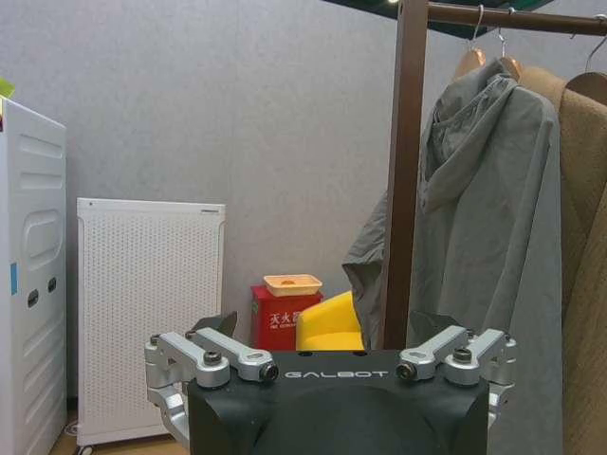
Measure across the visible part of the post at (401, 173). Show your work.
True size ~ 4.7 cm
Endpoints: (389, 173), (416, 175)
Size in the image = sqrt((416 - 389)**2 + (175 - 173)**2) = 27 px
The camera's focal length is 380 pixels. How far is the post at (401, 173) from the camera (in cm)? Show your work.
Distance from the camera = focal length * true size / size in the image = 380 * 4.7 / 27 = 66.1 cm
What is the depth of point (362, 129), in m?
2.172
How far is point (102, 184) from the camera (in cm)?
175.9
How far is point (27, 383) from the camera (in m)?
1.283
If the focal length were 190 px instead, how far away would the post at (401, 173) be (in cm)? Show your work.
Distance from the camera = focal length * true size / size in the image = 190 * 4.7 / 27 = 33.1 cm
